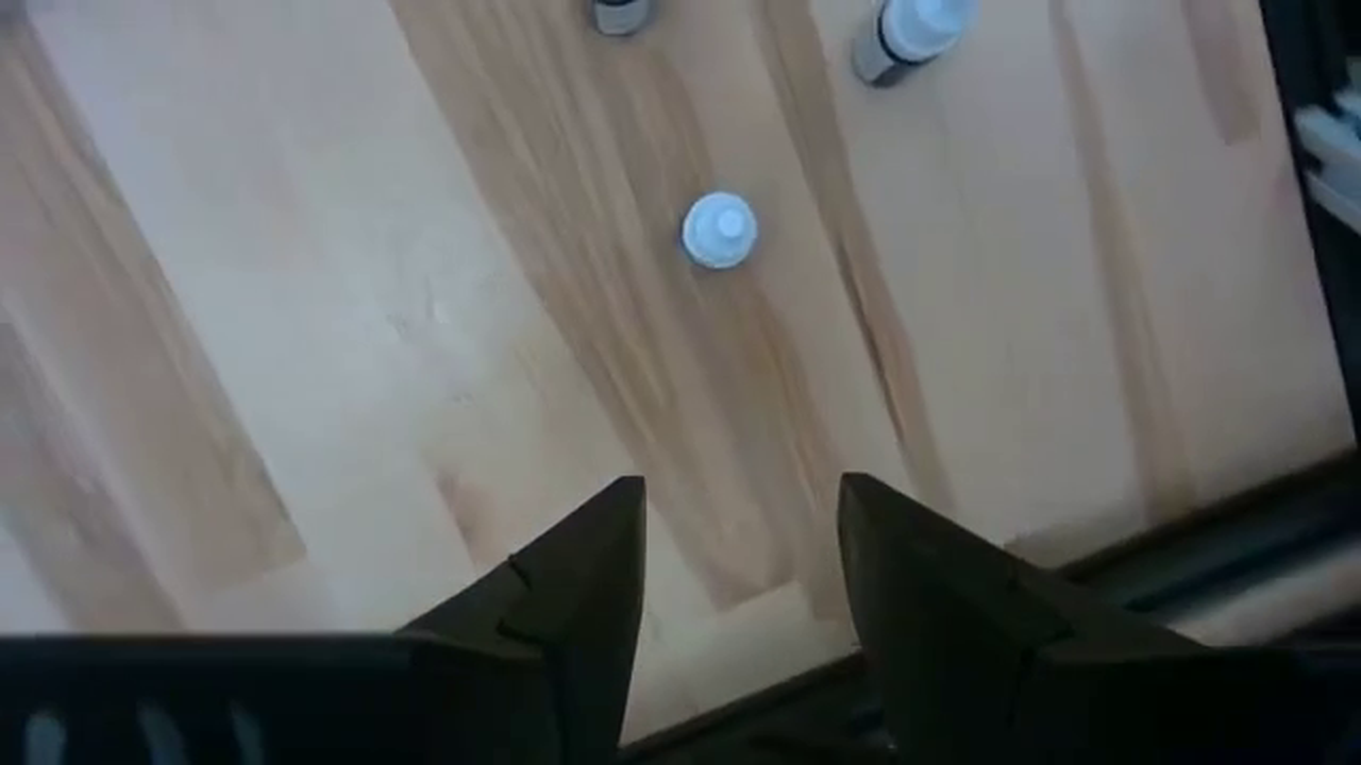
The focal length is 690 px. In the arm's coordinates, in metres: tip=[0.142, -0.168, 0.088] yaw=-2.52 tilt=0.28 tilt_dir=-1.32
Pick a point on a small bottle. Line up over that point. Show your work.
Small bottle: pixel (915, 30)
Going straight down, the gripper lands at: (687, 426)
Error right in the image ≈ 0.053 m
Error up in the image ≈ 0.103 m
Image right, in the arm's axes = (cos(yaw), sin(yaw)) = (cos(-2.52), sin(-2.52)) = (-0.813, -0.582)
Image up, in the arm's axes = (-sin(yaw), cos(yaw)) = (0.582, -0.813)
Move = error right × image right + error up × image up = 0.053 × (-0.813, -0.582) + 0.103 × (0.582, -0.813) = (0.017, -0.115) m
Goal = tip + move = (0.142, -0.168) + (0.017, -0.115) = (0.159, -0.283) m
Length of the move = √(0.017² + (-0.115)²) = 0.116 m
Lined up to begin with (within 0.02 m)? 0.116 ≥ 0.02, so no
